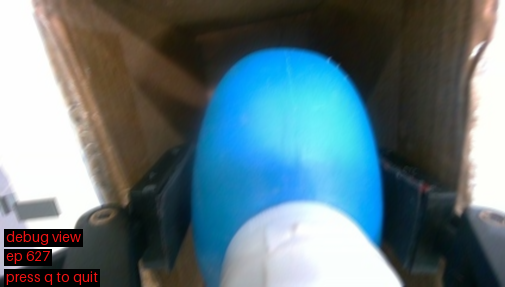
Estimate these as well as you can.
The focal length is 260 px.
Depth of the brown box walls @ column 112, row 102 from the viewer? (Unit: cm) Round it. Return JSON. {"value_cm": 8}
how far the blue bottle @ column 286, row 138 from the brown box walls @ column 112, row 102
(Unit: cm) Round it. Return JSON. {"value_cm": 5}
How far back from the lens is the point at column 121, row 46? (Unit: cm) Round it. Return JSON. {"value_cm": 9}
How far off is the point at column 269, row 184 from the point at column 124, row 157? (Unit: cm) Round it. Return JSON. {"value_cm": 4}
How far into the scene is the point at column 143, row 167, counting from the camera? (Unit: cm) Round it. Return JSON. {"value_cm": 8}
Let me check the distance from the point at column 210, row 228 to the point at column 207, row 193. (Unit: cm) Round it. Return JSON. {"value_cm": 1}
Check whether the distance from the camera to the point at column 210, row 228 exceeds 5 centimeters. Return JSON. {"value": true}
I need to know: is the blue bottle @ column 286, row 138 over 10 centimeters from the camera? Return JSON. {"value": false}
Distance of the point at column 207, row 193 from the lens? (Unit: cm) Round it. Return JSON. {"value_cm": 7}
